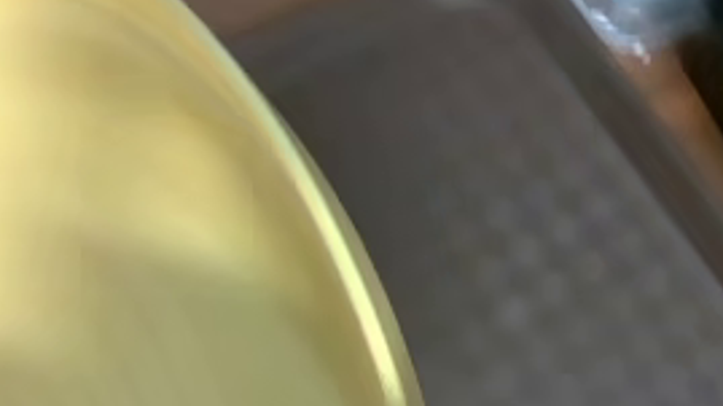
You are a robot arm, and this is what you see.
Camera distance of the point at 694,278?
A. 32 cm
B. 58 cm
A.
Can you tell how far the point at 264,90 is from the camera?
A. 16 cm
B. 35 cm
B.
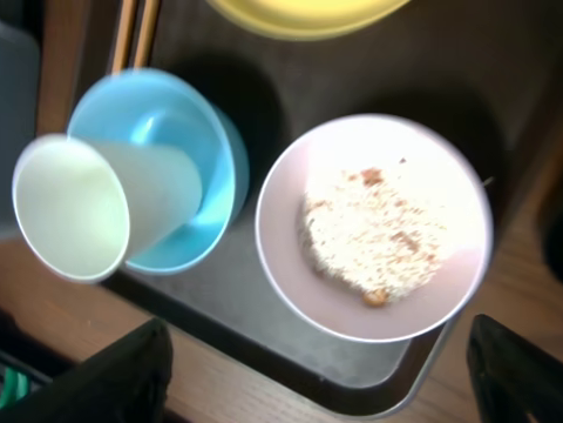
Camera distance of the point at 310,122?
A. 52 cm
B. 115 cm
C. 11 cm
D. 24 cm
D.
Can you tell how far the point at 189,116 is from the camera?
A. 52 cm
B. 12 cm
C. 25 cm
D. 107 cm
C.
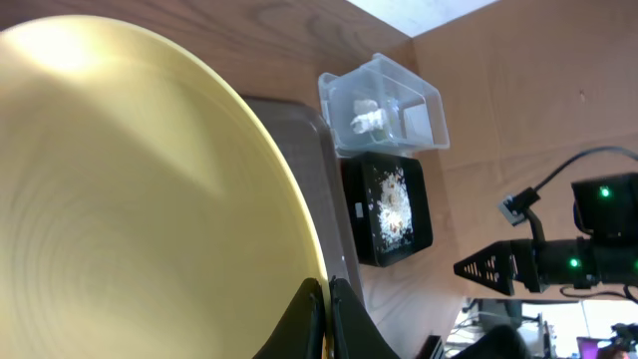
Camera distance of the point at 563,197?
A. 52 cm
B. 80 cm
B.
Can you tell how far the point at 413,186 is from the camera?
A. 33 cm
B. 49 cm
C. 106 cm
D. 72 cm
D.
